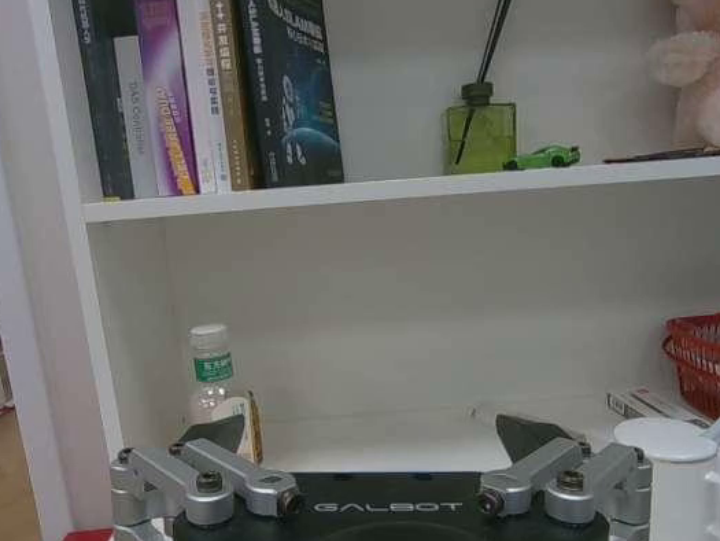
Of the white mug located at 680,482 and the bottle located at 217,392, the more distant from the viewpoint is the bottle.
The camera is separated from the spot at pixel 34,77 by 62.0 centimeters.
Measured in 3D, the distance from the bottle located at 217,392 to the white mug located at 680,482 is 44.6 centimeters.
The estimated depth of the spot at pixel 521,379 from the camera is 81.5 centimeters.
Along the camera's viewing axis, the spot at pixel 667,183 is 67.0 centimeters out.
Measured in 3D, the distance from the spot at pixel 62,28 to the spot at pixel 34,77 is 14.9 centimeters.
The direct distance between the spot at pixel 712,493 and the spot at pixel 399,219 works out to 47.7 centimeters.
